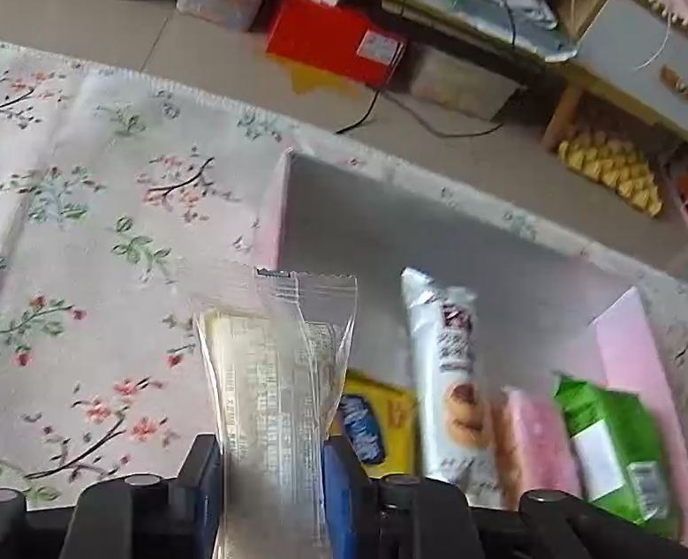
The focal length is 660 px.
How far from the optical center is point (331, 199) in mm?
293

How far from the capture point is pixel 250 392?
0.13 metres

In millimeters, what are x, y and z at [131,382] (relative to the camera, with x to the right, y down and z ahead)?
(-74, 36, 220)

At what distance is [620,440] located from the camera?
0.853 ft

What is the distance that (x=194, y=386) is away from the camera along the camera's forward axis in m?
0.23

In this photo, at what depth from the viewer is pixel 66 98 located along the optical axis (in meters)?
0.29

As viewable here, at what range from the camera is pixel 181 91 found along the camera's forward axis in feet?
1.08

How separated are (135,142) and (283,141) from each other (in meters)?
0.08

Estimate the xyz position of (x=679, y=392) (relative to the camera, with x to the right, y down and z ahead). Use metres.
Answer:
(0.210, 0.068, 0.366)

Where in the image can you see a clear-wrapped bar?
[277,406]

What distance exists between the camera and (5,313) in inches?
8.39

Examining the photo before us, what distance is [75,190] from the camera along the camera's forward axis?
10.26 inches

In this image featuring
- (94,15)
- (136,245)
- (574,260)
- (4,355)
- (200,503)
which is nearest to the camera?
(200,503)

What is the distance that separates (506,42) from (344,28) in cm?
23.1

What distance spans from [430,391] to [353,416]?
4.0cm

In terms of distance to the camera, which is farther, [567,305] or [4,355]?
[567,305]

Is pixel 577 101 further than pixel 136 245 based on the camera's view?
Yes

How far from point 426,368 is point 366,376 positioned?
0.097 feet
